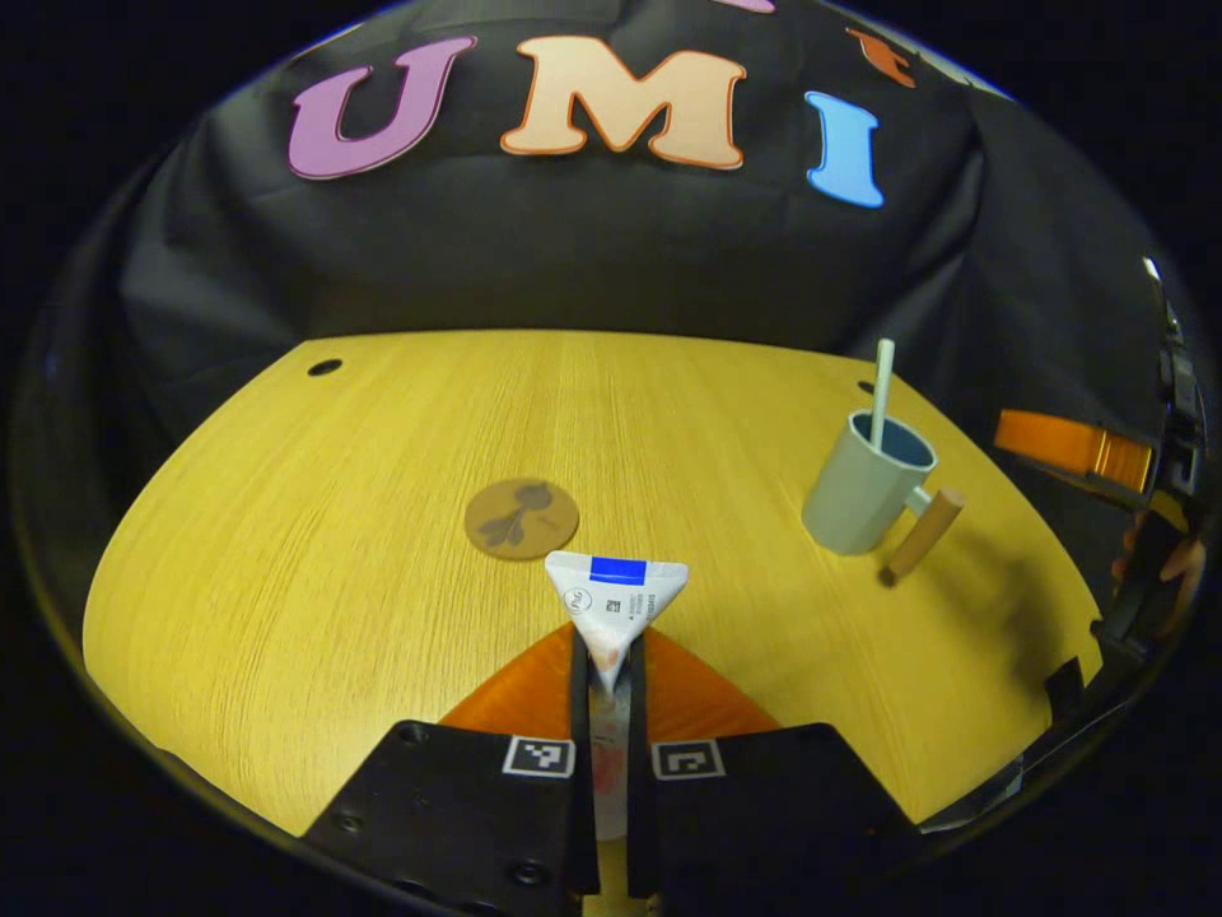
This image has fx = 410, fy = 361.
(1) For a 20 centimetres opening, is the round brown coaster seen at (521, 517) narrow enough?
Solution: Yes.
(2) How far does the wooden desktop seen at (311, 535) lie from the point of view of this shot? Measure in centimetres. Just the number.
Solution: 24.3
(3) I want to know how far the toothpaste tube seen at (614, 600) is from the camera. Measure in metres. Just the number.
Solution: 0.132
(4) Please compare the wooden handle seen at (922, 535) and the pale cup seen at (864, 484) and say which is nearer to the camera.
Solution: wooden handle
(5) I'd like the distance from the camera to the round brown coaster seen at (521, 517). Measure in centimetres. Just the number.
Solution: 28.4
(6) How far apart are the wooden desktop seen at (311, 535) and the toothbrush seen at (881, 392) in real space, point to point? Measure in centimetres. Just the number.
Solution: 44.3
